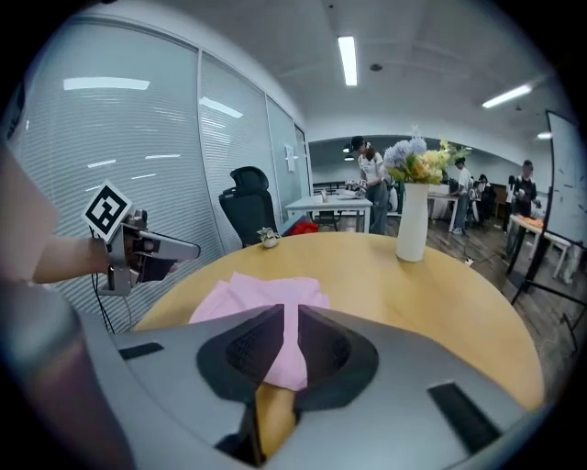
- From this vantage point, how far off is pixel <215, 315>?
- I'd say 250 mm.
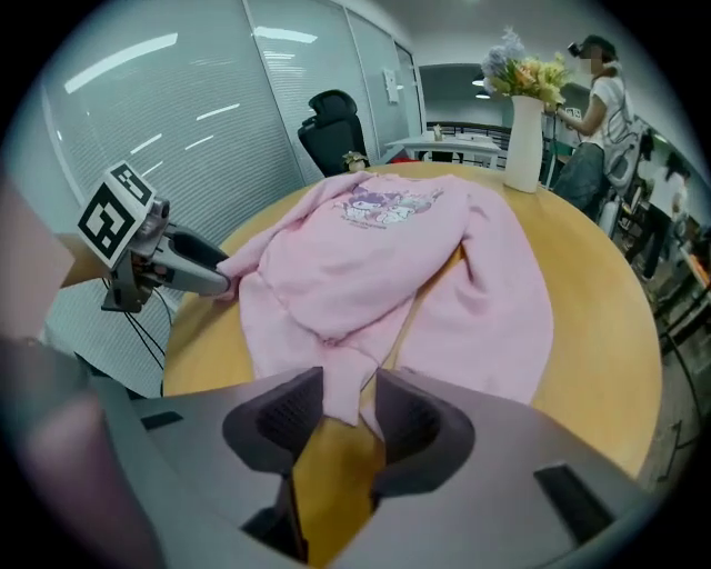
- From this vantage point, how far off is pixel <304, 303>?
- I'd say 143 mm.
